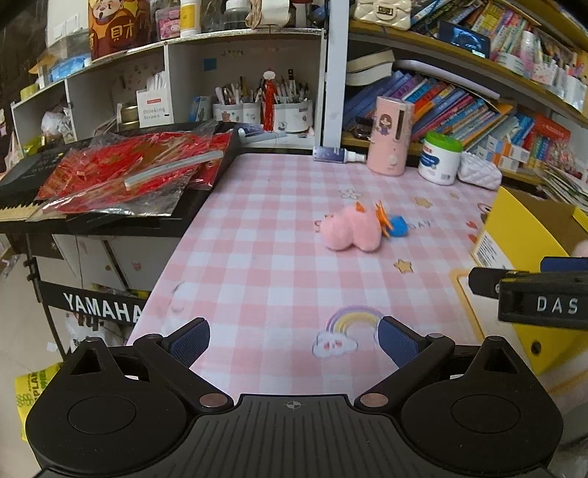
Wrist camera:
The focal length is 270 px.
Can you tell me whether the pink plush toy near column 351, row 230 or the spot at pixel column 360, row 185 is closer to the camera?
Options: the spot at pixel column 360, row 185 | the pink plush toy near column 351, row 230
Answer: the pink plush toy near column 351, row 230
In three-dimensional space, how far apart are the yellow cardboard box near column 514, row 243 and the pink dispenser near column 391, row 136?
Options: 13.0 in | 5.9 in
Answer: 13.0 in
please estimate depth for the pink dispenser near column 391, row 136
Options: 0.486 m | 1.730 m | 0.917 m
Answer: 0.486 m
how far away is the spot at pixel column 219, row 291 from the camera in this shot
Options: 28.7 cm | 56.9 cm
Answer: 28.7 cm
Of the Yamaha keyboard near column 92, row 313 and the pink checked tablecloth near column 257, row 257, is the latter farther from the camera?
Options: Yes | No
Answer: No
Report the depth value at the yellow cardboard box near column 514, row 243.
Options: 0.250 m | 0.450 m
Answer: 0.250 m
